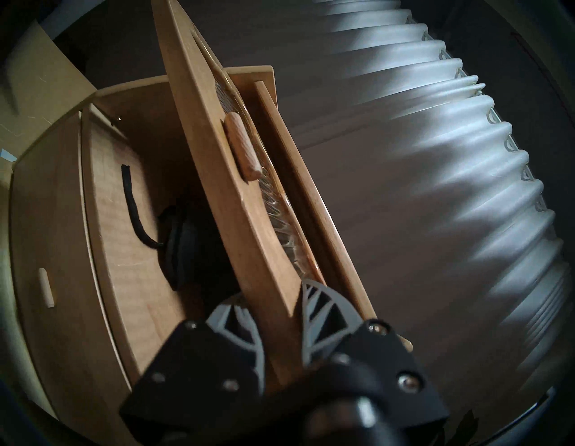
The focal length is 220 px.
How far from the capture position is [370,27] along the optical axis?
1.407m

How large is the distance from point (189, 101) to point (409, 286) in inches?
46.13

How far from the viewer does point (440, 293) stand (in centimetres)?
99.5

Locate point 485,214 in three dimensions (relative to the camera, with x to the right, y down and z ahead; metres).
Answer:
(1.186, -0.039, 1.111)

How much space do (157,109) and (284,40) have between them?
59.54 inches

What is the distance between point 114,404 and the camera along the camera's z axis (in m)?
0.132

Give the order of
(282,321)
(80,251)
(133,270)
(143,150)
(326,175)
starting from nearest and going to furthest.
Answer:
1. (282,321)
2. (80,251)
3. (133,270)
4. (143,150)
5. (326,175)

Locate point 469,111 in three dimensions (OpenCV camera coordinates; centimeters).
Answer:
(126.7, -75.1, 125.1)

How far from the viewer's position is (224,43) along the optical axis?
130.6 cm

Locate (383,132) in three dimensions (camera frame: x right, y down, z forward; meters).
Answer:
(0.569, -0.509, 1.197)

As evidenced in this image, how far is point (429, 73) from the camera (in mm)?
1323

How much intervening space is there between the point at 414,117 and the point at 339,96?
480 millimetres

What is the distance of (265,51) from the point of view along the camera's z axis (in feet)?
4.260

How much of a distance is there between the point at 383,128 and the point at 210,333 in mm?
1402

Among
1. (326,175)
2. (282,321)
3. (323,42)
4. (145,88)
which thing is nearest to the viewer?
(282,321)

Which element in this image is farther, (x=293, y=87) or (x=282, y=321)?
(x=293, y=87)

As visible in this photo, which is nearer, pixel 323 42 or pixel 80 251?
pixel 80 251

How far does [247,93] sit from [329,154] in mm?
929

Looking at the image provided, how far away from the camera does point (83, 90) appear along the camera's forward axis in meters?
0.420

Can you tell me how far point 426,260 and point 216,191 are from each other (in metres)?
1.220

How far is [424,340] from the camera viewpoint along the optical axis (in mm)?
928

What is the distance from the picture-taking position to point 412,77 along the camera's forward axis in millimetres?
1300

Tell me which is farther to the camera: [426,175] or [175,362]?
[426,175]
